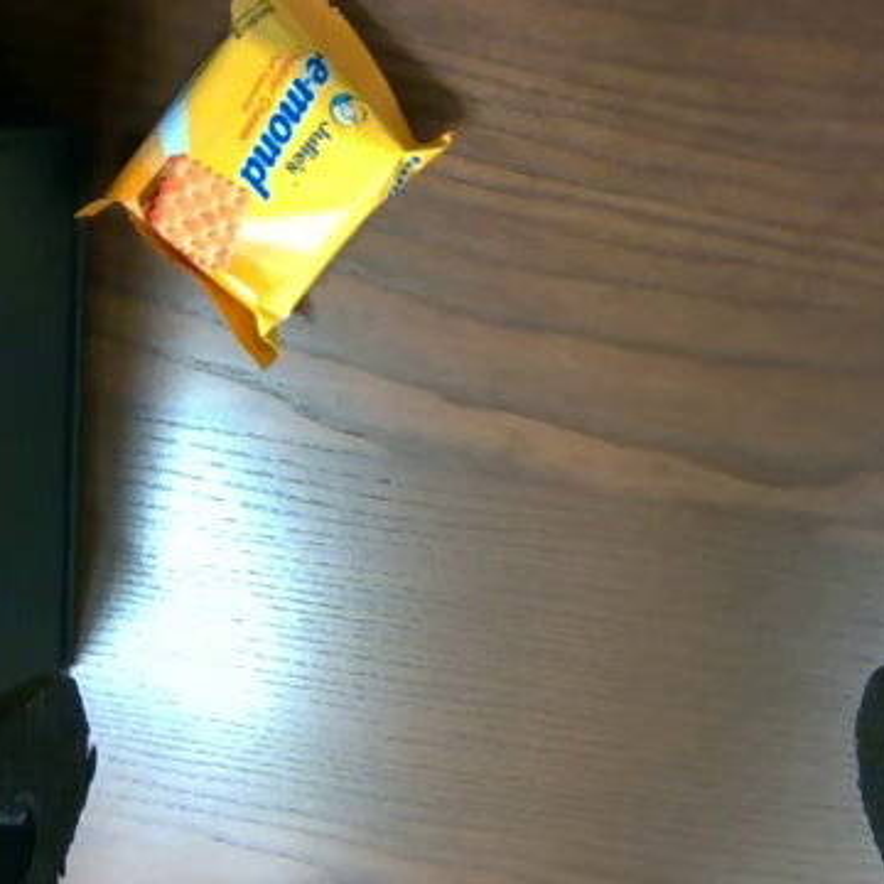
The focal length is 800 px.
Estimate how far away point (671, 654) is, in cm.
26.9
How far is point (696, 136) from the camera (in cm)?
20.7
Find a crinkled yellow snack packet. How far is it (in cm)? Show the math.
Location: (278, 151)
Edges: (185, 264), (362, 47)
Size in pixels = sqrt((362 - 185)**2 + (264 - 47)**2) = 280 px
Physical size ~ 6.7 cm
Depth = focal length * physical size / size in pixels = 800 * 6.7 / 280 = 19.1 cm
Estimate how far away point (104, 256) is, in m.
0.217
